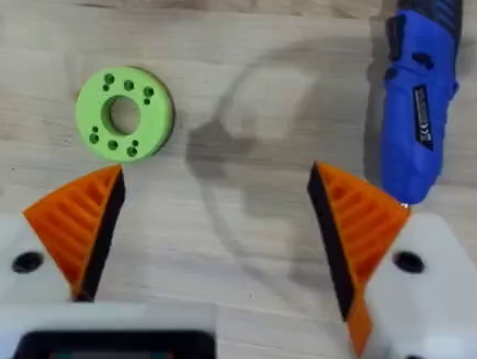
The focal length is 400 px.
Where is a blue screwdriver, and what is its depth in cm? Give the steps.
Pixel: (420, 75)
Opposite edges: (384, 83), (457, 86)
Size in the image = sqrt((457 - 384)^2 + (86 - 83)^2) = 73 px
Physical size: about 5.4 cm
Distance = focal length * physical size / size in the image = 400 * 5.4 / 73 = 29.6 cm
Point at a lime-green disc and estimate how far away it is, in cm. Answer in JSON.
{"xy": [124, 114], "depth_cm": 38.2}
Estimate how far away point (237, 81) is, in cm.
36.3
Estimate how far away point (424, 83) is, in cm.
30.2
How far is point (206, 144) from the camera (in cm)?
37.6
